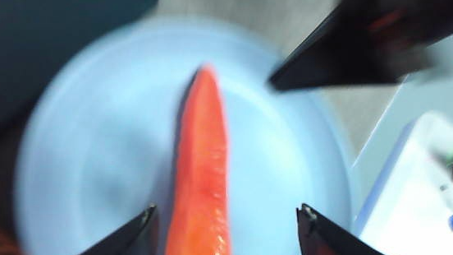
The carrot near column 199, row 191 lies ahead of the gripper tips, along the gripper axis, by 8 cm.
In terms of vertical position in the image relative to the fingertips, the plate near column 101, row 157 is further up.
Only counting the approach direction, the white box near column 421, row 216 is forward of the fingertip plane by 19 cm.
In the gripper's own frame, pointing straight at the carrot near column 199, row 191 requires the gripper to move down.
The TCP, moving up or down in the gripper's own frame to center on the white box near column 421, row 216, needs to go 12 cm down.
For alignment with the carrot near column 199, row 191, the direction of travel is left.
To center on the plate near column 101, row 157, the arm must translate left.
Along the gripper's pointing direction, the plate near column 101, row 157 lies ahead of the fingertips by 10 cm.
